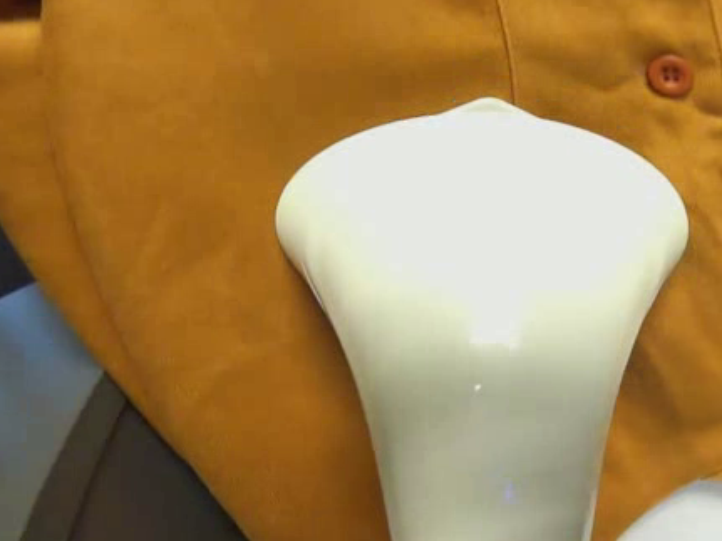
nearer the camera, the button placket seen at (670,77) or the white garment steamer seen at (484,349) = the white garment steamer
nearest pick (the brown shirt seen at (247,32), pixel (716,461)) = the brown shirt seen at (247,32)
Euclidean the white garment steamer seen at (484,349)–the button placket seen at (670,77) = 12 cm
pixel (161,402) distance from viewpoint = 16 cm
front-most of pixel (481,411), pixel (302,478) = pixel (481,411)
